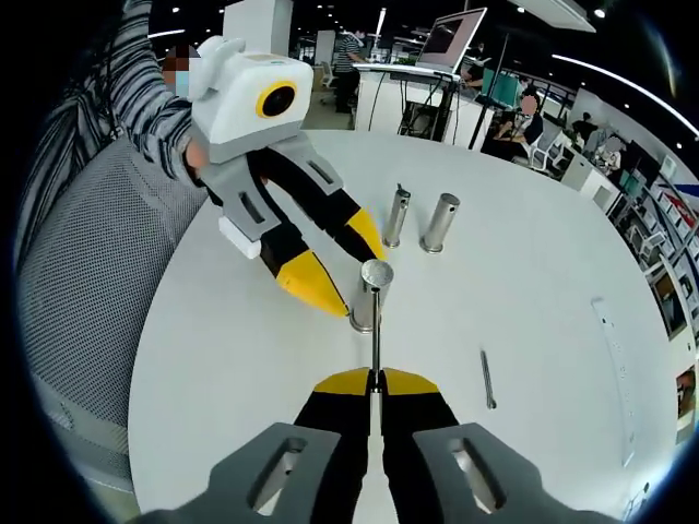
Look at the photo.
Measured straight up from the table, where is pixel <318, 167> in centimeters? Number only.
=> 9
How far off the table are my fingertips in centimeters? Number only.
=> 3
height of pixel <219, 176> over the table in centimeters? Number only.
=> 10
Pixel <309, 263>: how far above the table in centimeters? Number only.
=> 6
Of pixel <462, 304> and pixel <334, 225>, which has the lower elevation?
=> pixel <462, 304>
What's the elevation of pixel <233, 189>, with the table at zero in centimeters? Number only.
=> 10
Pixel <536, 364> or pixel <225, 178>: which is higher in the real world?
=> pixel <225, 178>
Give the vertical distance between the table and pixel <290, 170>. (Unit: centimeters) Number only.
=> 9
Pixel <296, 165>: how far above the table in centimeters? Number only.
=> 9
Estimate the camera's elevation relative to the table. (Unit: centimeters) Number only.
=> 17
